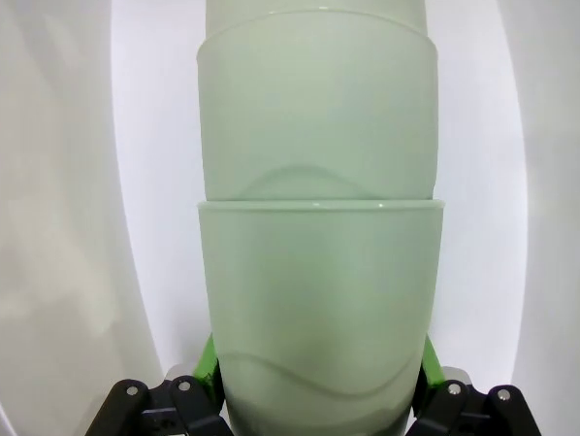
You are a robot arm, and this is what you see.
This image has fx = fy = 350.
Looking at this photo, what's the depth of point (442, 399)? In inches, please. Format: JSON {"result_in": 3.3}
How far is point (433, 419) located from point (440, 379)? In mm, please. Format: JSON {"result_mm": 20}
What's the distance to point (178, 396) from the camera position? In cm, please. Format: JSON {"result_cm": 8.8}
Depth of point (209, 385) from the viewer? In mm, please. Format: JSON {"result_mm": 100}
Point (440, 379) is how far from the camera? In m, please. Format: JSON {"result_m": 0.095}
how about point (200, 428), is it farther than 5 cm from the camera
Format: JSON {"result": true}
